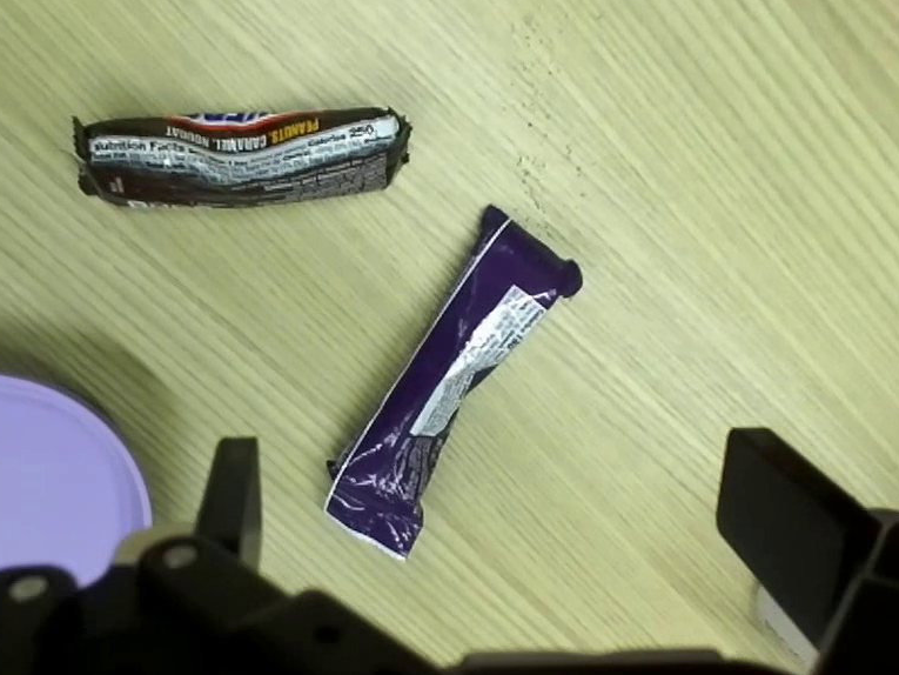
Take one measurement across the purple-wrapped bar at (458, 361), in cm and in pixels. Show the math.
Actual span ≈ 14.2 cm
Endpoints: (350, 531), (537, 240)
Span in pixels = √((537 − 350)² + (531 − 240)²) = 346 px
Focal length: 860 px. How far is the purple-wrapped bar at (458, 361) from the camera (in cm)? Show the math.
Distance = focal length × actual span / span in pixels = 860 × 14.2 / 346 = 35.3 cm
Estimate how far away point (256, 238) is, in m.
0.348
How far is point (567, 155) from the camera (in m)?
0.342
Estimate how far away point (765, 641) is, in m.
0.402
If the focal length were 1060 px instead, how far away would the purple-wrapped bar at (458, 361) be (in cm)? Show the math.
Distance = focal length × actual span / span in pixels = 1060 × 14.2 / 346 = 43.5 cm
